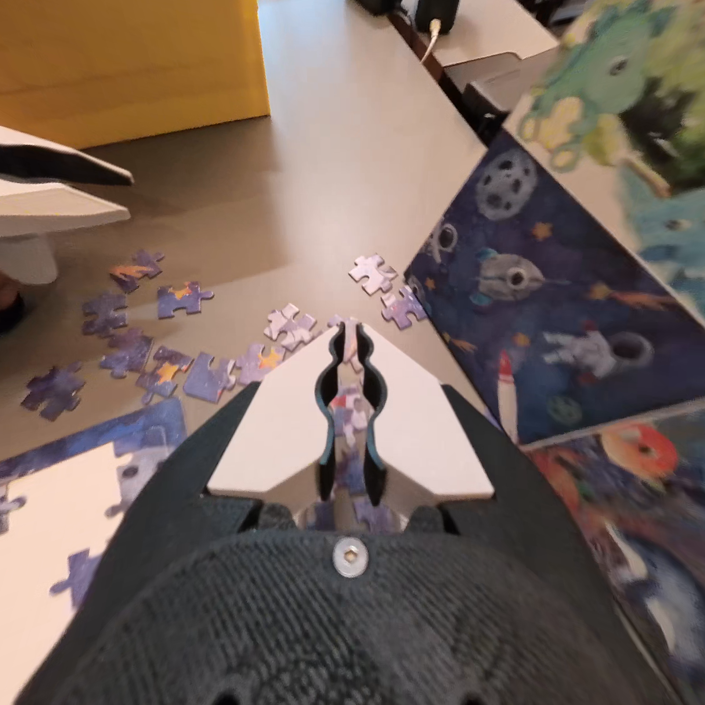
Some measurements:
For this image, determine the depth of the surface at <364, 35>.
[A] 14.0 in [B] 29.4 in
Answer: A
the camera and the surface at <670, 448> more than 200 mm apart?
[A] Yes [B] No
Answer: B
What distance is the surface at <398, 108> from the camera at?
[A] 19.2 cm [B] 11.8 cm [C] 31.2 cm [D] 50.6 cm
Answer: C
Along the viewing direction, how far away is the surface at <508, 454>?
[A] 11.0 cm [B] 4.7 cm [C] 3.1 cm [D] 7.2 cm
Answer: D
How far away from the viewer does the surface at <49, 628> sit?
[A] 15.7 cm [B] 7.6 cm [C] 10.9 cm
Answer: A
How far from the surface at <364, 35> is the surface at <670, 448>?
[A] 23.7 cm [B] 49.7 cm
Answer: B
